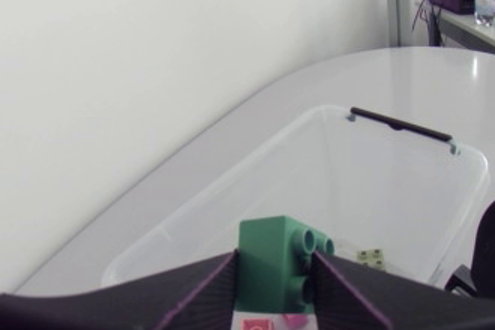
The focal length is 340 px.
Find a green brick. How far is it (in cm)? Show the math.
Location: (279, 242)
Endpoints: (282, 312), (287, 217)
Apparent span = sqrt((287 - 282)^2 + (312 - 217)^2) = 95 px
Actual span: about 2.9 cm
Depth = focal length * actual span / apparent span = 340 * 2.9 / 95 = 10.4 cm
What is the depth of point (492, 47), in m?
0.951
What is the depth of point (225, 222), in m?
0.296
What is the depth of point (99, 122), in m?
0.526
